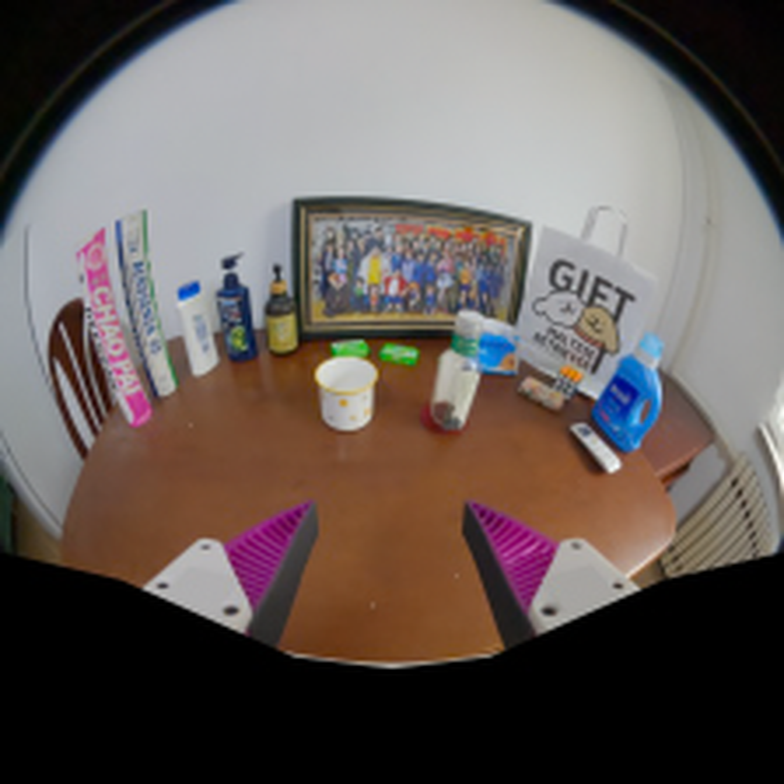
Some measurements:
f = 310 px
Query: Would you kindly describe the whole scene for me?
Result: A brown wooden table stands against a plain white wall, with a framed group photo, several bottles and a white bag printed with "GIFT" towards the back. A white cup with yellow-orange markings, a clear bottle, small green packets and a white remote-like object are also on the table. Two purple and dark gripper fingers reach in from the bottom, and chairs can be seen on either side.
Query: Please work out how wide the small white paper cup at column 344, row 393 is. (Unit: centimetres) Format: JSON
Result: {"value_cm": 7.9}
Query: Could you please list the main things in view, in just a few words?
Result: Table, framed photo, bottles, white cup, gift bag, long boxes, remote, chairs, gripper fingers.
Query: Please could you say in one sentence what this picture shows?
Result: The picture shows a wide-angle view from a gripper facing a wooden table with assorted household items arranged in front of a white wall.
